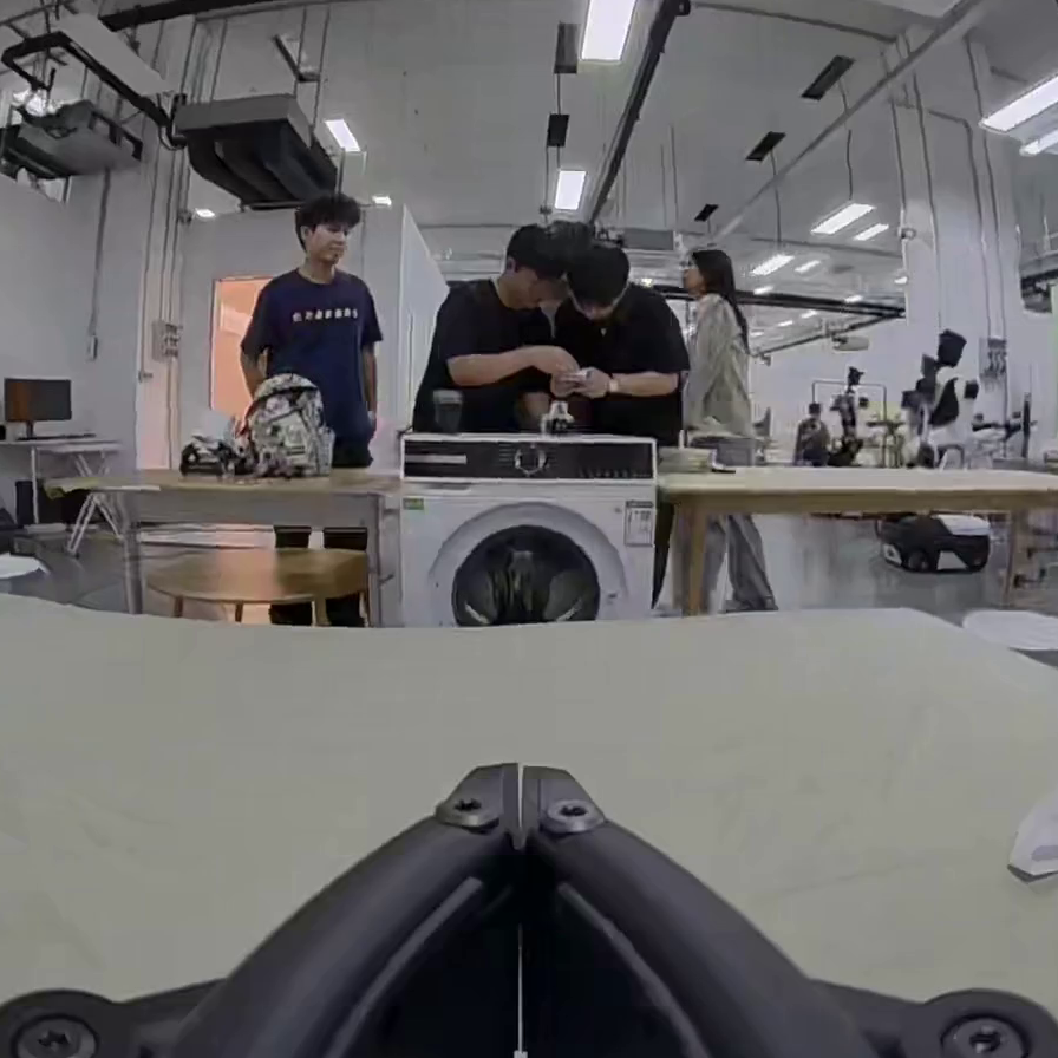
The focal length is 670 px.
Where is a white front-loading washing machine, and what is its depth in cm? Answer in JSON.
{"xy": [514, 524], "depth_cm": 151.0}
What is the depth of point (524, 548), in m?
1.55
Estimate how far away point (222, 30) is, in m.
5.45
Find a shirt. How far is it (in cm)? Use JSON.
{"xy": [309, 328], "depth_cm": 236.3}
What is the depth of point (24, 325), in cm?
477.5
